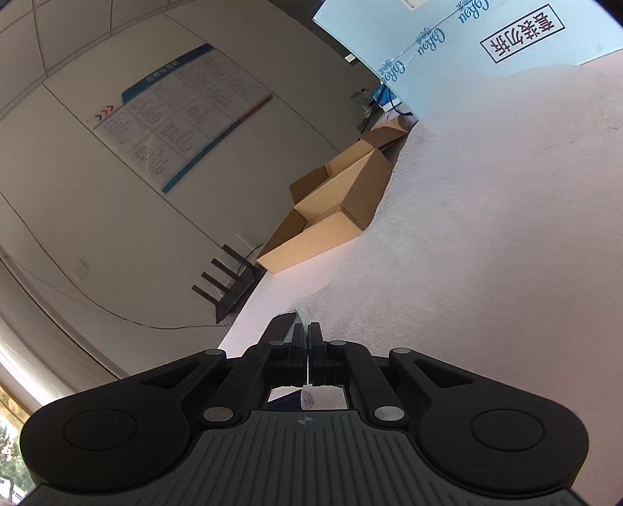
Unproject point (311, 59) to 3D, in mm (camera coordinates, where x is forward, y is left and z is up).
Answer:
(2322, -93, 1940)

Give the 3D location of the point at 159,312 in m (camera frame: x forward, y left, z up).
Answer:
(1.395, 0.756, -0.276)

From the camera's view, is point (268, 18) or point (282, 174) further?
point (268, 18)

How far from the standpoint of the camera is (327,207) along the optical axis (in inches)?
24.16

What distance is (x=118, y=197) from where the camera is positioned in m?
1.375

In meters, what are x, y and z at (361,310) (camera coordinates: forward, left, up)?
(0.272, -0.057, -0.047)

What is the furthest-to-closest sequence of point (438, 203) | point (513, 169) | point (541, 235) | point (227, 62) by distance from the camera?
point (227, 62)
point (438, 203)
point (513, 169)
point (541, 235)

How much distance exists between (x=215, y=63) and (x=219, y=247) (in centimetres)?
149.0

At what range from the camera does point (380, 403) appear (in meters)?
0.061

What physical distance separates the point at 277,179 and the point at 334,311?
1710mm

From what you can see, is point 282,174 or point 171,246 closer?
point 171,246

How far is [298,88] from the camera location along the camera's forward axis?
2153mm

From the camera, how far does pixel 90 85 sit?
4.338 feet

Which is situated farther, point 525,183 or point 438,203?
point 438,203

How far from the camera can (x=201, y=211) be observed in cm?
161.1

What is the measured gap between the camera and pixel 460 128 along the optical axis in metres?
0.354

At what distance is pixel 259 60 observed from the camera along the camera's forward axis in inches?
79.57

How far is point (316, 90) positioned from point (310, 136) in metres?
0.554

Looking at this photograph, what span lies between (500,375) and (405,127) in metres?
0.558

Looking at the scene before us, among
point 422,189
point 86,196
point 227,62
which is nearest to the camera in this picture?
point 422,189

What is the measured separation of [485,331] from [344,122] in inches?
100.00

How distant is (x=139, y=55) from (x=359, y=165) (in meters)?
2.170

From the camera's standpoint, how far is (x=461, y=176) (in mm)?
278
